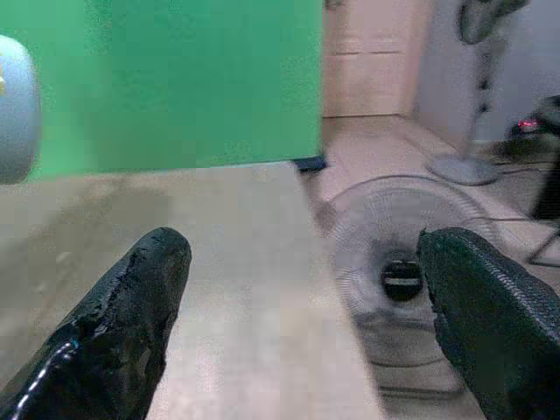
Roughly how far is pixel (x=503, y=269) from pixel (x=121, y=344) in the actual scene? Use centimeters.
Approx. 7.6 cm.
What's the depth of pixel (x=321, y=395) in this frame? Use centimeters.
Approx. 20.0 cm.
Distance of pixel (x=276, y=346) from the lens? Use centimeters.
Approx. 22.8 cm.
